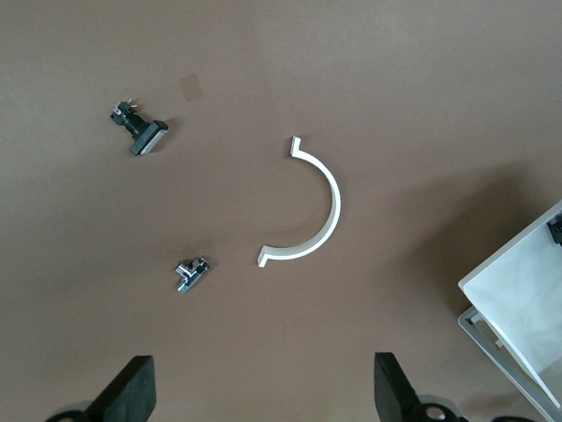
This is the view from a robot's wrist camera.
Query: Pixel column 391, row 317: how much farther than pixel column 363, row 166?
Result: 0.08 metres.
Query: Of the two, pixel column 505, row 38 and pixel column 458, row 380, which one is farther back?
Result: Pixel column 458, row 380.
